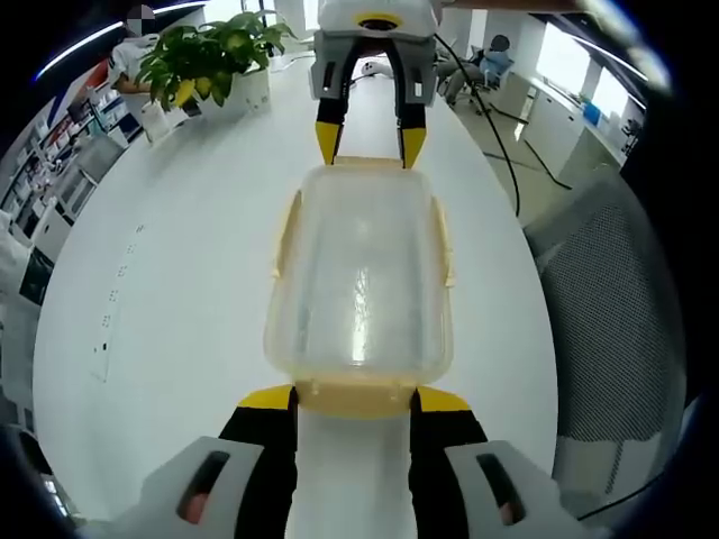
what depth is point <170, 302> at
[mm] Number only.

221

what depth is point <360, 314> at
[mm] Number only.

177

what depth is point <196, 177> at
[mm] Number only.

328

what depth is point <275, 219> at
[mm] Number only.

272

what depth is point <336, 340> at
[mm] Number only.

167

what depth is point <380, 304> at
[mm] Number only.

181

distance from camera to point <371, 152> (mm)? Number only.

336

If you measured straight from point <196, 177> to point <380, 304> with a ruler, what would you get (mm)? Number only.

393

